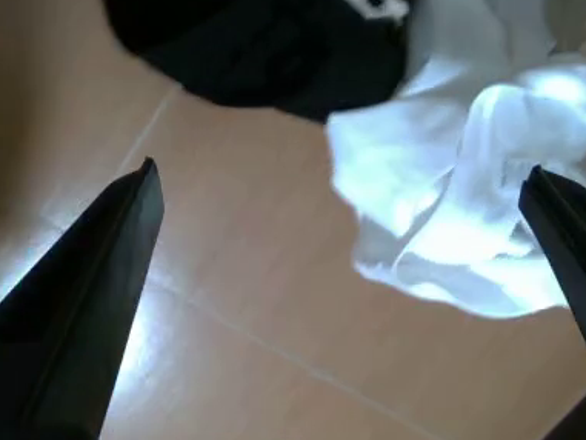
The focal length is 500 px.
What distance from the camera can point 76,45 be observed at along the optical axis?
0.570 metres

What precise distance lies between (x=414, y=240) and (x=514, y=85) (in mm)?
115

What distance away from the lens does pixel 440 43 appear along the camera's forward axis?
0.284 meters

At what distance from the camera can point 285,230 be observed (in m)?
0.673

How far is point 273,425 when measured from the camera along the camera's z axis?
31.11 inches

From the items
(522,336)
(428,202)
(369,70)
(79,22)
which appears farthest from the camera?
(522,336)

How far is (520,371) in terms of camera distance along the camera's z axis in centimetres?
81.3

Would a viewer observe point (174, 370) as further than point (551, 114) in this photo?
Yes

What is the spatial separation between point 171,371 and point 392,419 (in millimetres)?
363

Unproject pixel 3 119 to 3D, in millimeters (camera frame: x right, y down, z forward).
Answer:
(-336, -118, 590)

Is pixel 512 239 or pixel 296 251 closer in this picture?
pixel 512 239

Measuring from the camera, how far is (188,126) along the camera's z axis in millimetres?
614

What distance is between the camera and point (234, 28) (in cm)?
24.8

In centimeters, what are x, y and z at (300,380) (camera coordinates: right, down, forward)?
(1.3, 24.2, 76.5)

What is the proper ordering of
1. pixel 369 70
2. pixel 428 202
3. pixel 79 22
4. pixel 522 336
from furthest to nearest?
pixel 522 336 > pixel 79 22 > pixel 428 202 > pixel 369 70

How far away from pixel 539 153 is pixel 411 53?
10.4cm

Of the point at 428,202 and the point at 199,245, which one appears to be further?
the point at 199,245

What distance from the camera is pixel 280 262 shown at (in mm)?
689

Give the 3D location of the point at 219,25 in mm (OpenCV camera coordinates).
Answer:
(-36, -96, 245)

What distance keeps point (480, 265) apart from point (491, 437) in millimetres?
648

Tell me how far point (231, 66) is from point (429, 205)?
147mm

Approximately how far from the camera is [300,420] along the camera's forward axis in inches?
31.27

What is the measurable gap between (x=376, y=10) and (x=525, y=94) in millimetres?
109
